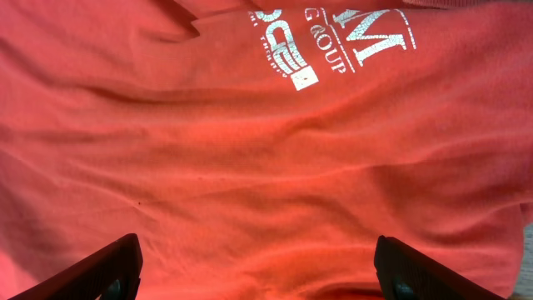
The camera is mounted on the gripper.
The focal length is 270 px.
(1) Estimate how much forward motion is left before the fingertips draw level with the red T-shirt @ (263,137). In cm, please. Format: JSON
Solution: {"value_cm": 11.1}
